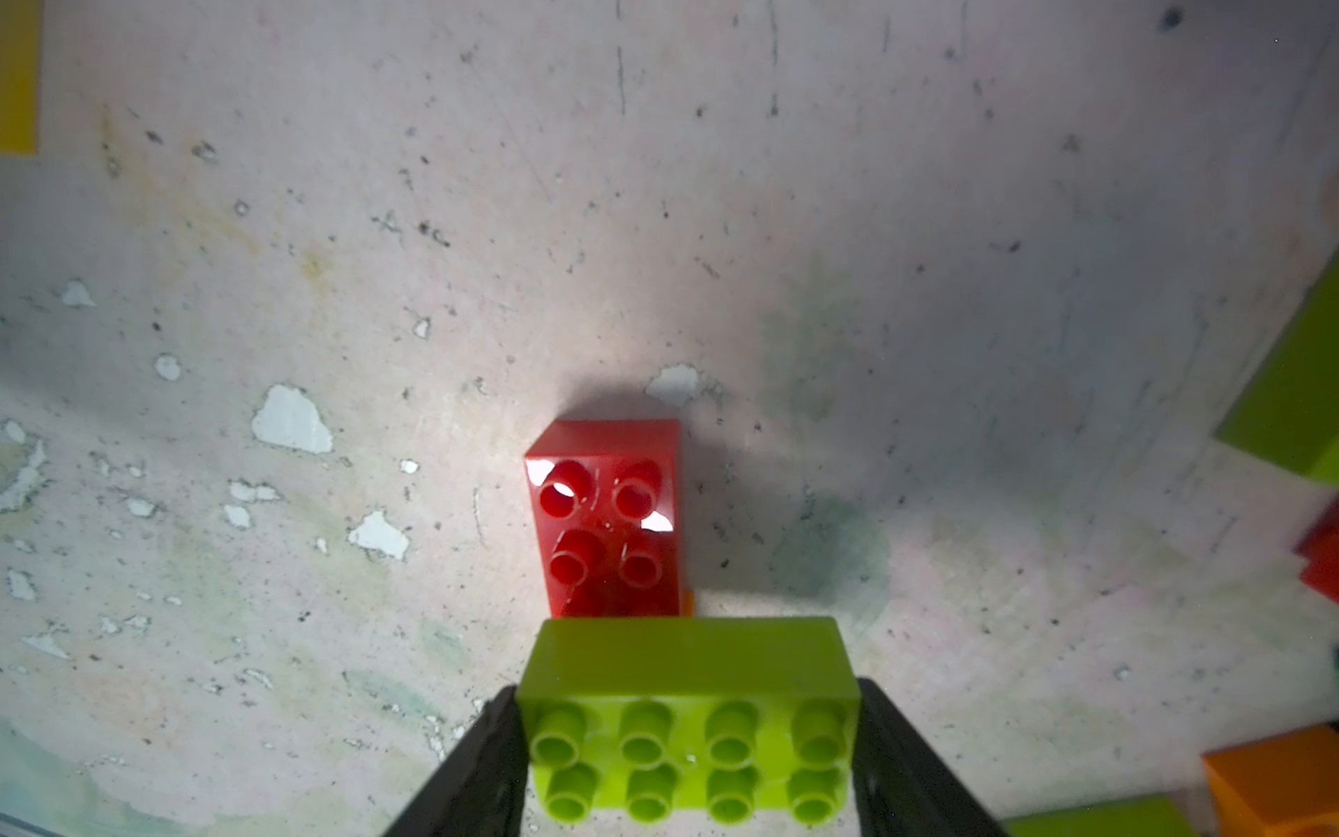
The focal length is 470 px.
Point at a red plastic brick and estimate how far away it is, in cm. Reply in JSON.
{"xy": [602, 469], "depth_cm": 9.6}
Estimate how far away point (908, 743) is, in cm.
7.4
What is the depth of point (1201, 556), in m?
0.117
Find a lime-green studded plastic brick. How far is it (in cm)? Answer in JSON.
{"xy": [676, 713], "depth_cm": 7.9}
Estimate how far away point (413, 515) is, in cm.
13.1
